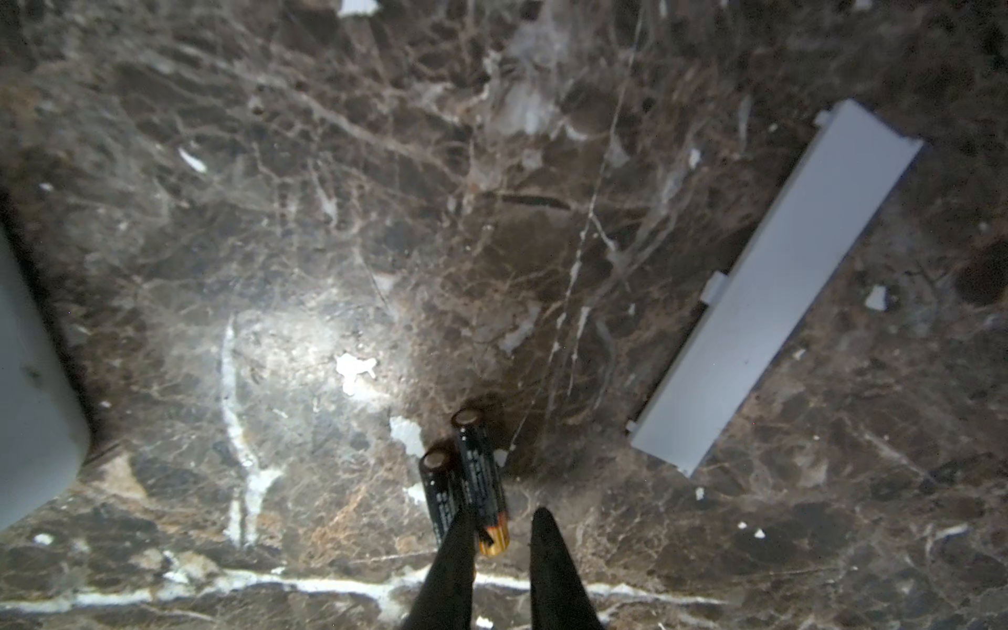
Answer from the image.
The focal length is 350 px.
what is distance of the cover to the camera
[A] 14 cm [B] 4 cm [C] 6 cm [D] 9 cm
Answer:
[D]
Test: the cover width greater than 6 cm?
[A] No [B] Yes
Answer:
[A]
